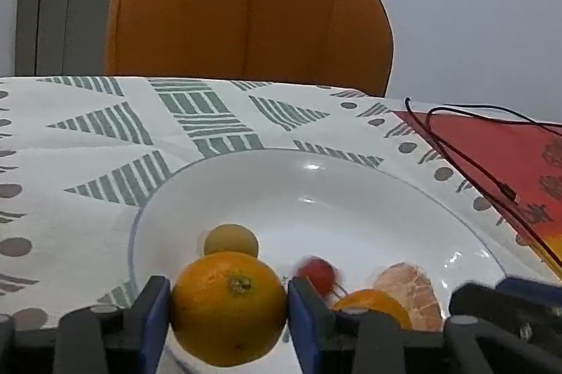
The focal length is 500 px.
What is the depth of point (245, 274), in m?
0.13
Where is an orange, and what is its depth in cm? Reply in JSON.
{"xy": [227, 303], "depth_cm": 12.6}
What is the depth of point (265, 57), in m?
0.77
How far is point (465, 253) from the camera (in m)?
0.28
